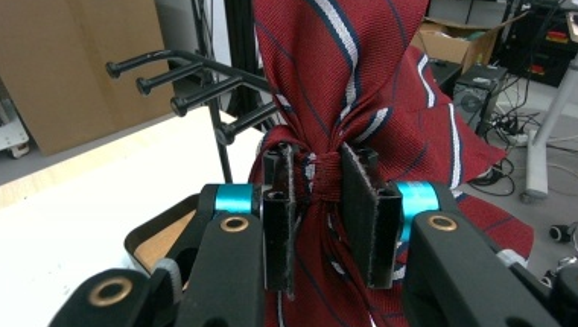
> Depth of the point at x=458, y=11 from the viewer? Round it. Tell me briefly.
In camera coordinates, the point at x=458, y=11 has a depth of 257 cm.
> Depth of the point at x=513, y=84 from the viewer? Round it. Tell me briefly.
In camera coordinates, the point at x=513, y=84 has a depth of 217 cm.
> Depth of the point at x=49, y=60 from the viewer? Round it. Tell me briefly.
In camera coordinates, the point at x=49, y=60 has a depth of 148 cm.
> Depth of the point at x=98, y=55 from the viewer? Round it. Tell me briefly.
In camera coordinates, the point at x=98, y=55 has a depth of 160 cm.
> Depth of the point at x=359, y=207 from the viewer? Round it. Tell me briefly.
In camera coordinates, the point at x=359, y=207 has a depth of 9 cm.
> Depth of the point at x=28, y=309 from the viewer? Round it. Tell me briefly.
In camera coordinates, the point at x=28, y=309 has a depth of 29 cm.
